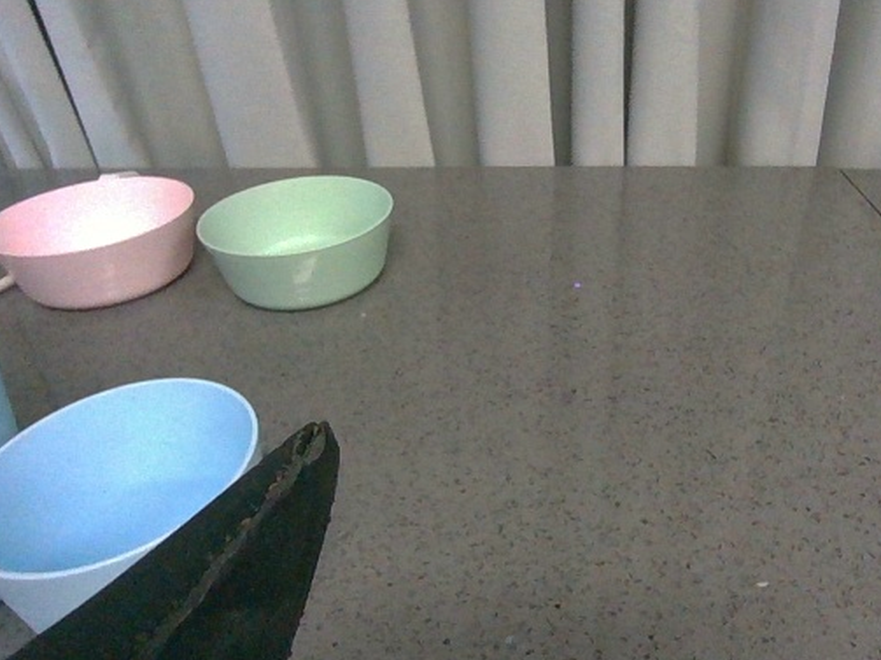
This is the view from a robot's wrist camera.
Input: Which way is the blue cup @ <104, 484> from the fingertips, left or right, and how far?
Output: Left by 15.7 centimeters
Input: Quick check: fingertips to the blue cup @ <104, 484>, along the approach axis, how far?
Output: 9.1 centimeters
